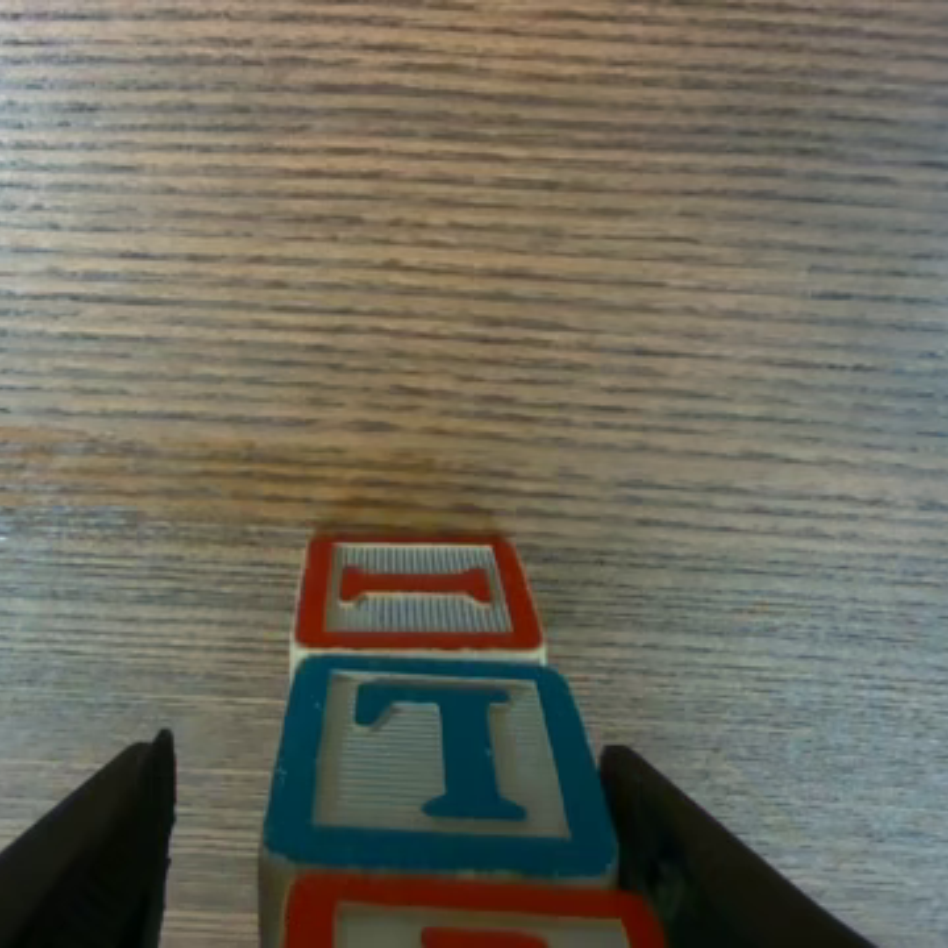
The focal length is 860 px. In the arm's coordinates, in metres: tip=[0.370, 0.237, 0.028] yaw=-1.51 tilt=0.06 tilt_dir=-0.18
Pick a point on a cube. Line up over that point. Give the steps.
Cube: at (409, 596)
Where the gripper would land: (378, 609)
Error right in the picture ≈ 0.005 m
Error up in the picture ≈ 0.013 m
Picture right, in the arm's axes = (cos(yaw), sin(yaw)) = (cos(-1.51), sin(-1.51)) = (0.061, -0.998)
Picture up, in the arm's axes = (-sin(yaw), cos(yaw)) = (0.998, 0.061)
Move = error right · picture right + error up · picture up = 0.005 · (0.061, -0.998) + 0.013 · (0.998, 0.061) = (0.013, -0.004) m
Goal = tip + move = (0.370, 0.237) + (0.013, -0.004) = (0.383, 0.233) m
Distance to move = √(0.013² + (-0.004)²) = 0.014 m
Lined up before the move (within 0.02 m)? 0.014 < 0.02, so yes
